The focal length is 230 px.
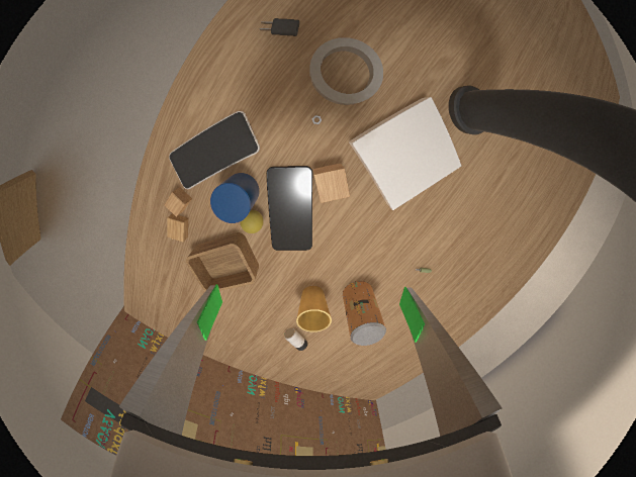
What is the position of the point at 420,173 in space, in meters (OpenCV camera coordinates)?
(0.162, -0.104, 0.325)

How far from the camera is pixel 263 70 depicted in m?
0.267

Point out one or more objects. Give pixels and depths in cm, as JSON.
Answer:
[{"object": "can", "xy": [363, 313], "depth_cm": 37.6}, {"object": "block", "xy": [331, 183], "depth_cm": 31.6}, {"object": "cylinder", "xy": [235, 198], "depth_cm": 29.6}, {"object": "box", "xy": [407, 152], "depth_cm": 30.9}, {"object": "phone", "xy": [290, 207], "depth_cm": 36.9}, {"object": "ball", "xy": [252, 222], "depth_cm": 34.6}]

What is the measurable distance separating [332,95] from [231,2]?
0.811ft

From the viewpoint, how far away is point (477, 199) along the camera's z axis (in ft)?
1.247

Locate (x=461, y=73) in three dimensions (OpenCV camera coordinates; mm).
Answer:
(250, -289, 263)

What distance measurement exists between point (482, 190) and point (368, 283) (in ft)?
1.029

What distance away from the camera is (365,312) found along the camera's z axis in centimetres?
37.7

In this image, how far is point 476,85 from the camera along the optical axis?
271 mm

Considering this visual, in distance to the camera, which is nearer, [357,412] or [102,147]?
[357,412]

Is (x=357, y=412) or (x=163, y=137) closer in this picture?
(x=163, y=137)

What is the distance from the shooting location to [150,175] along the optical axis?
329mm

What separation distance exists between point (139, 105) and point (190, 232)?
3.803 ft

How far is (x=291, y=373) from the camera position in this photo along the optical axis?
64.1 centimetres

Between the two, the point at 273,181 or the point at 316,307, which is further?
the point at 316,307

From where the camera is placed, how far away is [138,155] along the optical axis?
97.7 cm

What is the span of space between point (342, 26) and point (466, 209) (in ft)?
1.327

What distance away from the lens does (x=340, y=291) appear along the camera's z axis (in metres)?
0.472
